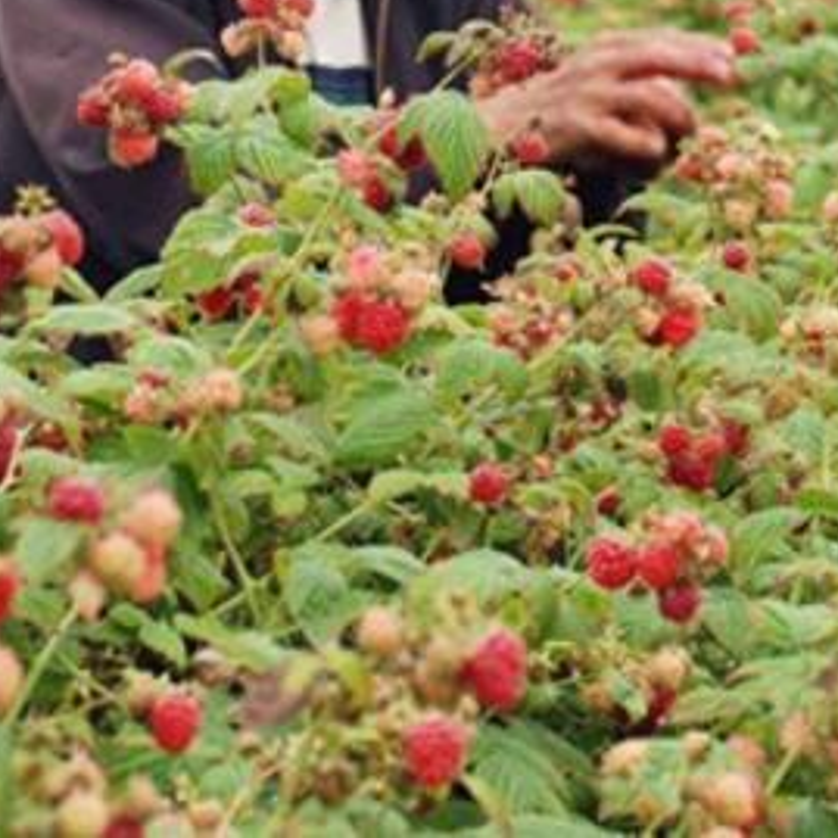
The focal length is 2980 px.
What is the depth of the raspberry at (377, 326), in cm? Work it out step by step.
Endpoints: (331, 317), (414, 317)
True size ≈ 5.5 cm
Size in pixels = 414 − 331 = 83 px
Distance = focal length × true size / size in pixels = 2980 × 5.5 / 83 = 197.5 cm
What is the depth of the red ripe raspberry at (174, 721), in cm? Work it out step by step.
Endpoints: (174, 689), (174, 754)
True size ≈ 3.7 cm
Size in pixels = 754 − 689 = 65 px
Distance = focal length × true size / size in pixels = 2980 × 3.7 / 65 = 169.6 cm
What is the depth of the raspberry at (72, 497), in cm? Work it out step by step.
Endpoints: (45, 500), (106, 500)
True size ≈ 3.1 cm
Size in pixels = 106 − 45 = 61 px
Distance = focal length × true size / size in pixels = 2980 × 3.1 / 61 = 151.4 cm
